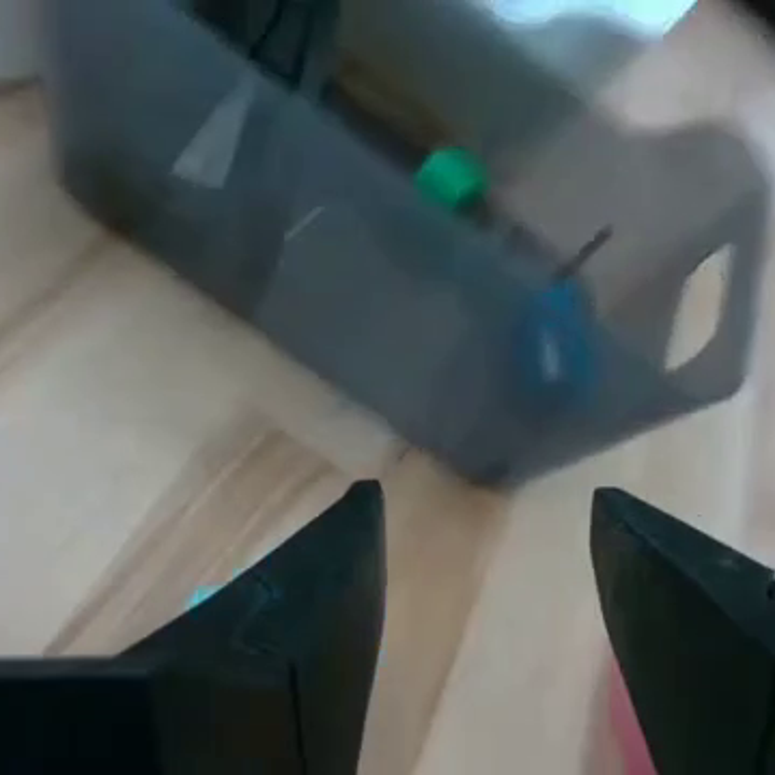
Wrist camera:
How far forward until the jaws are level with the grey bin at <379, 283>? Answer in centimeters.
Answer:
Approx. 7.3cm.
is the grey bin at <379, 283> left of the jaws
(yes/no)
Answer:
Yes.
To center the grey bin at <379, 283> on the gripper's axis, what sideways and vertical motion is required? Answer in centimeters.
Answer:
Left 2.2cm and up 2.3cm.
